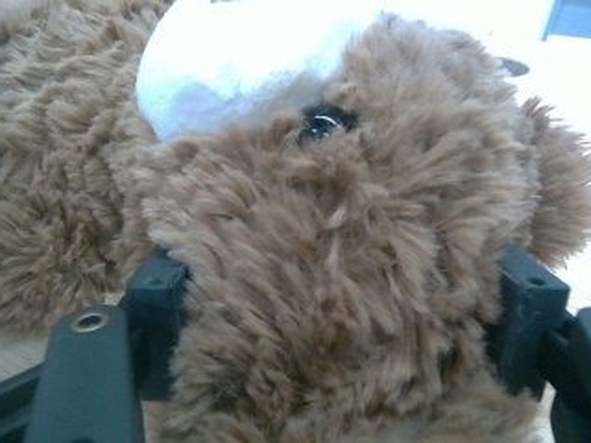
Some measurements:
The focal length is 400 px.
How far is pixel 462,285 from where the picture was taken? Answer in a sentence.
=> Pixel 462,285 is at a depth of 7.0 centimeters.
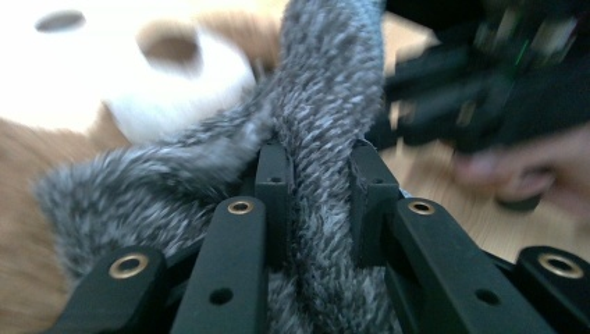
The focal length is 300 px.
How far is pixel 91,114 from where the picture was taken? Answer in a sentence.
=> Pixel 91,114 is at a depth of 24.7 centimeters.
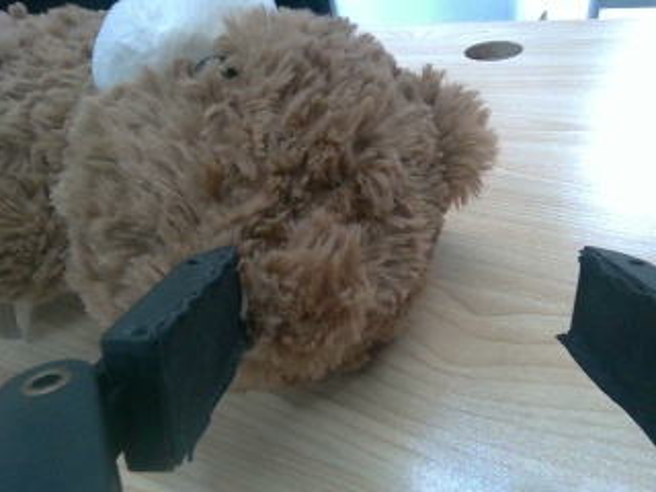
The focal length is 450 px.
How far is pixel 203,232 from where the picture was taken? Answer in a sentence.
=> Pixel 203,232 is at a depth of 11.3 centimeters.
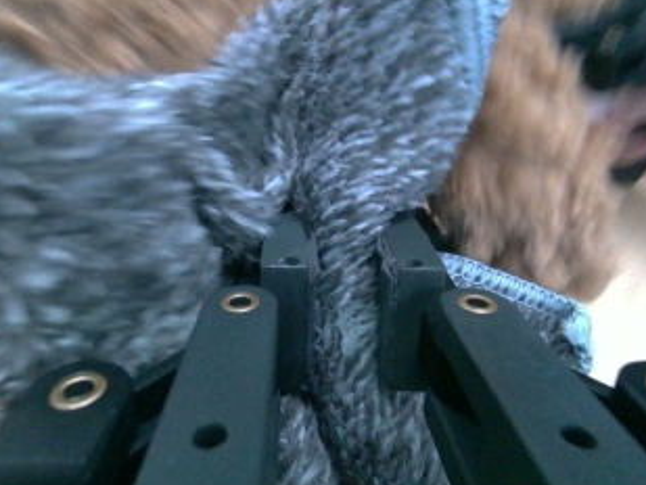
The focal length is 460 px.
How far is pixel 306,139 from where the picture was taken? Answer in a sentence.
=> Pixel 306,139 is at a depth of 10.1 centimeters.
